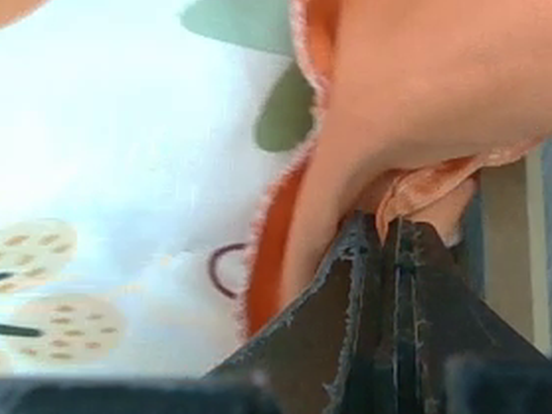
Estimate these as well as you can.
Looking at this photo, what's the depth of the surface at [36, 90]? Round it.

about 15 centimeters

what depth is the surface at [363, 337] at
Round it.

about 9 centimeters

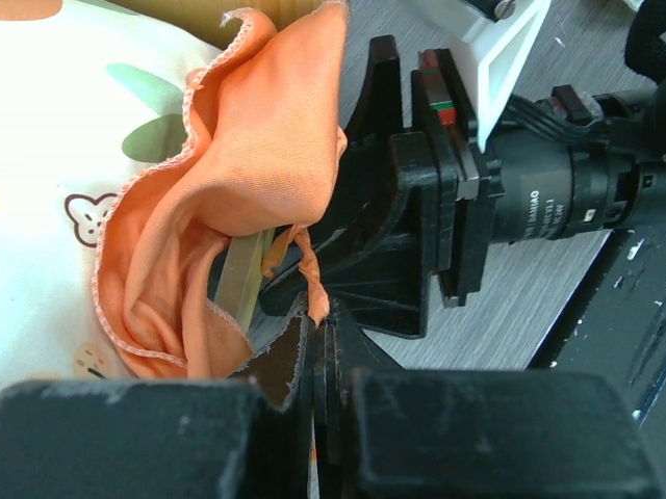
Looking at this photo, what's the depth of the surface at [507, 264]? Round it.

about 27 centimeters

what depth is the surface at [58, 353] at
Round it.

about 12 centimeters

